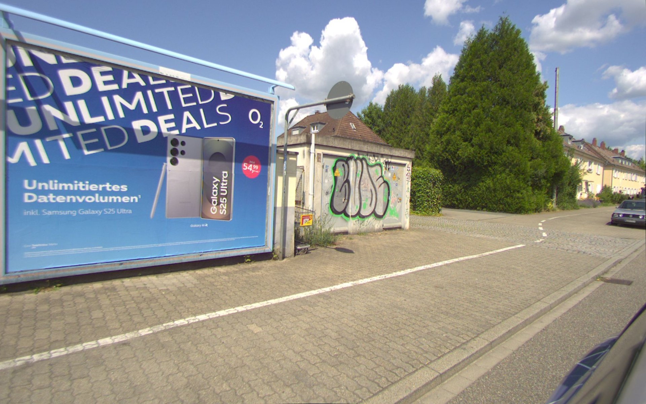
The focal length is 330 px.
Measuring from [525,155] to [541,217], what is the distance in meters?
4.80

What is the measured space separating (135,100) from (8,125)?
4.61 feet

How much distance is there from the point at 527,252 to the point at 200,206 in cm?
793

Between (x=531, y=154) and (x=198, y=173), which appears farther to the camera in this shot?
(x=531, y=154)

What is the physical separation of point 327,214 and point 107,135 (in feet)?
17.0

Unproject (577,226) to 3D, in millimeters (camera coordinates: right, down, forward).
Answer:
(12082, 1268, 15609)

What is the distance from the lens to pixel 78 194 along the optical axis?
14.3 feet

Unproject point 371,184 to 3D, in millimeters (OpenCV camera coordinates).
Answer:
(1642, -402, 10277)

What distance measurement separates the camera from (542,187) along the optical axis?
2337 centimetres

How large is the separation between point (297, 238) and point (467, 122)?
20.2 metres

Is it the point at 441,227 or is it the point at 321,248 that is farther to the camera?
the point at 441,227

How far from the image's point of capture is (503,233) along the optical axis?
12.1 metres

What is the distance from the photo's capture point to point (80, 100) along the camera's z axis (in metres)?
4.31

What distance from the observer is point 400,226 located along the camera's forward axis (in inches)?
452

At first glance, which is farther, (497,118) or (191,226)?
(497,118)

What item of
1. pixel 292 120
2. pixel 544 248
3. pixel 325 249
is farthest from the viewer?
pixel 544 248

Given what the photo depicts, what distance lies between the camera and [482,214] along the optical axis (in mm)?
19977

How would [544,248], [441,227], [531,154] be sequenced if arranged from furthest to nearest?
1. [531,154]
2. [441,227]
3. [544,248]

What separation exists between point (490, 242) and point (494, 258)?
2.41 metres

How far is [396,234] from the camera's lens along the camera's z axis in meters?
10.4

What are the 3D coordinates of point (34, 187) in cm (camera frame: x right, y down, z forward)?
(-347, -13, 407)

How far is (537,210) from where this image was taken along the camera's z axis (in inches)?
917

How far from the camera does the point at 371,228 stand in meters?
10.3
